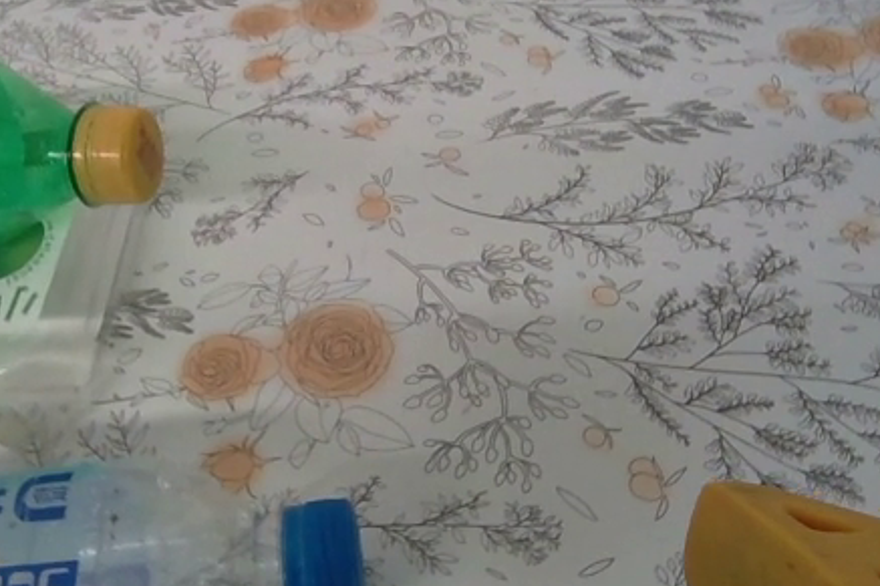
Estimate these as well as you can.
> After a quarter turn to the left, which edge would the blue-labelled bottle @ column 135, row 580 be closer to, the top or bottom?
bottom
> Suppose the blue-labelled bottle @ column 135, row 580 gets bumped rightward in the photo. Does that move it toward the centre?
yes
